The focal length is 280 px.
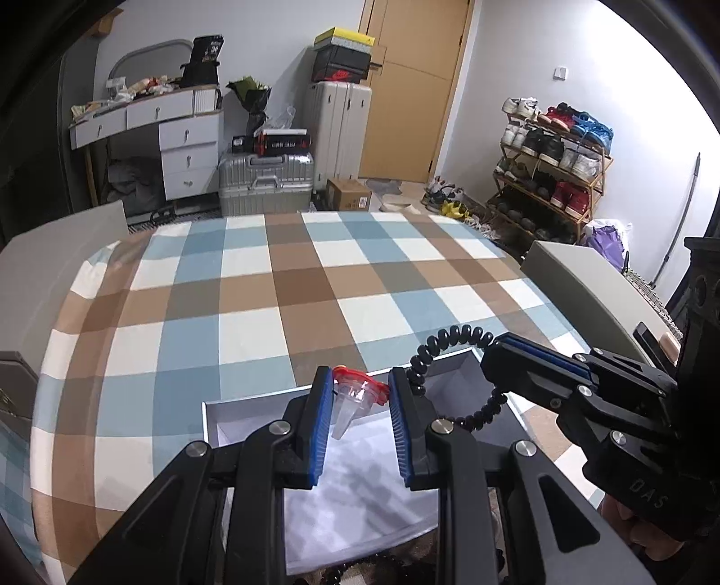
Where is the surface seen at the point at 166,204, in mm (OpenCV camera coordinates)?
(-1155, -611, 1269)

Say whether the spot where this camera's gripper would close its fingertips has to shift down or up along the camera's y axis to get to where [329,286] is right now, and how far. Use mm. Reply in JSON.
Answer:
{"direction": "up", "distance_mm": 59}

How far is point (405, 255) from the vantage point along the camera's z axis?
1.302ft

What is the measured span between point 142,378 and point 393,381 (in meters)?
0.22

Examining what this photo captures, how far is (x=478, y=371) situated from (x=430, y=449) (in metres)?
0.13

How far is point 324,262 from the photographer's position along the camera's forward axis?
0.35 metres

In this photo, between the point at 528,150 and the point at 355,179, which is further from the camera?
the point at 355,179

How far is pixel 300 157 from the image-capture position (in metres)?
1.17

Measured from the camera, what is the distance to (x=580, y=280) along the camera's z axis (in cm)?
36.4

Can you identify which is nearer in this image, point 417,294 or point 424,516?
point 424,516

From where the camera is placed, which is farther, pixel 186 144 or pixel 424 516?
pixel 186 144

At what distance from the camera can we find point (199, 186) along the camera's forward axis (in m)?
1.25

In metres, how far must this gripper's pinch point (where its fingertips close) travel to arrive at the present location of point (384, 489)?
0.10

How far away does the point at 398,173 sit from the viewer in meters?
2.14

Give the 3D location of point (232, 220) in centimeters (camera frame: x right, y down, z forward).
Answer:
(-20.9, -14.3, 40.4)

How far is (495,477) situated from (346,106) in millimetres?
1603

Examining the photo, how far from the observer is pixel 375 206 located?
1.62 metres

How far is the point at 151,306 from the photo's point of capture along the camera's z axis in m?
0.24

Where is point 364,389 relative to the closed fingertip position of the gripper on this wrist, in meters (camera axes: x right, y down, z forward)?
(0.002, 0.001, -0.015)

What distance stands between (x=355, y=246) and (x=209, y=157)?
4.341 feet

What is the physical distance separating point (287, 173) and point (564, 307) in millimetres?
1240

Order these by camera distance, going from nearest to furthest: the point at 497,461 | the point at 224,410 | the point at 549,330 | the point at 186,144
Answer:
1. the point at 497,461
2. the point at 224,410
3. the point at 549,330
4. the point at 186,144

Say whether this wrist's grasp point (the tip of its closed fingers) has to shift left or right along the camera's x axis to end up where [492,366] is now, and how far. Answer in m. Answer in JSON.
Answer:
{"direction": "right", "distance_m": 0.057}

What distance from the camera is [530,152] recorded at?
1.08 metres

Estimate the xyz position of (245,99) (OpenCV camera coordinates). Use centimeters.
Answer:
(-67.3, -121.9, 117.6)

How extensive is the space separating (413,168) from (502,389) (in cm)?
241.9

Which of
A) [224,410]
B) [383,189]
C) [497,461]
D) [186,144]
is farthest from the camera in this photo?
[383,189]
